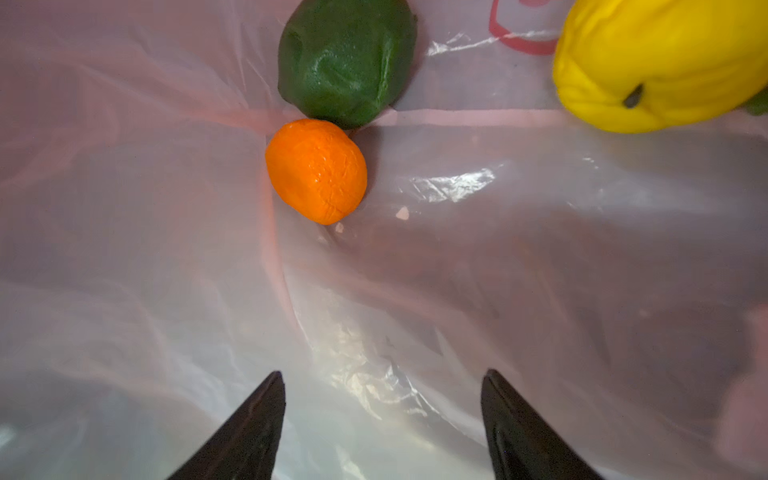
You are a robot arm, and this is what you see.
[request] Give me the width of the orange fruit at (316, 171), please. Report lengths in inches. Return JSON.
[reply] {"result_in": 2.4}
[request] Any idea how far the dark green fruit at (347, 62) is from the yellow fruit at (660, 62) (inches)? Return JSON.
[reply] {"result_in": 4.9}
